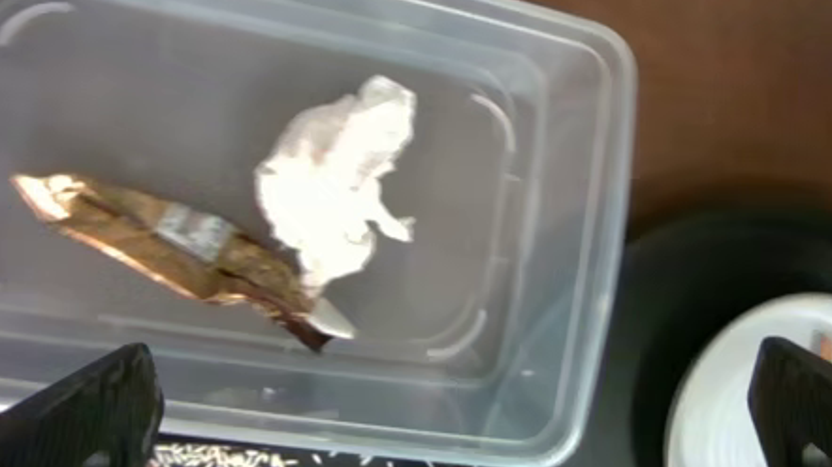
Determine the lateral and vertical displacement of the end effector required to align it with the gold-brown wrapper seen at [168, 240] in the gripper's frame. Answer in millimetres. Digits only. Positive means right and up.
[-139, -91]
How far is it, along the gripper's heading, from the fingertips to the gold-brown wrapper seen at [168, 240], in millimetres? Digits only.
173
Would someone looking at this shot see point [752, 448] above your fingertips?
no
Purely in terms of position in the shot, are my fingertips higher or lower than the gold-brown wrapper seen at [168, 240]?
lower
